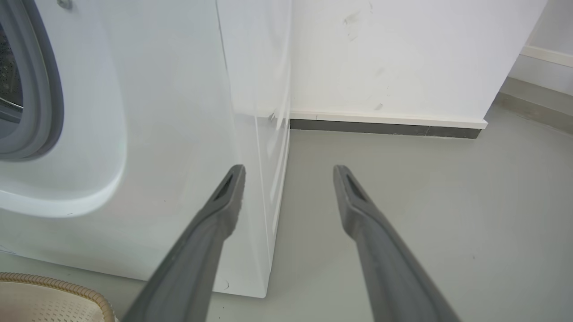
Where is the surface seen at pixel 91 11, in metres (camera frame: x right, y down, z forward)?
(-0.119, -0.090, 0.128)

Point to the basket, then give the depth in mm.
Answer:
(54, 291), 297 mm

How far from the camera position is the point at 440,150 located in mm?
753

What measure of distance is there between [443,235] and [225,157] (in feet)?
1.883

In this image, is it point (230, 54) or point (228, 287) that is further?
point (228, 287)

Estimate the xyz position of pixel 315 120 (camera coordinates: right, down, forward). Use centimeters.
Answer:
(11.2, -14.4, 83.3)

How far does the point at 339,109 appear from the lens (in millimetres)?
787

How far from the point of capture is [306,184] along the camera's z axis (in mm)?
648

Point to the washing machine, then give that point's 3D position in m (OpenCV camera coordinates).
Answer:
(156, 133), at (-0.096, -0.018, 0.163)

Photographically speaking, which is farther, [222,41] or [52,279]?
[52,279]

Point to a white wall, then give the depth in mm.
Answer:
(394, 58), 657 mm

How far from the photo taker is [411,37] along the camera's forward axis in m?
0.618

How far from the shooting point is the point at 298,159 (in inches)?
28.78

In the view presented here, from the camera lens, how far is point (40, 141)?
21.1 centimetres

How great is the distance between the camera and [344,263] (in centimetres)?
46.7

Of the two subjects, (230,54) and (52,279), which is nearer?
(230,54)

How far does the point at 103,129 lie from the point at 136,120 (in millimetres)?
68

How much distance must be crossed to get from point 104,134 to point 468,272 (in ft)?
2.158

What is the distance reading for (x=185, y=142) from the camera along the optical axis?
0.167m

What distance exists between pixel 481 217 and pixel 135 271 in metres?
0.785
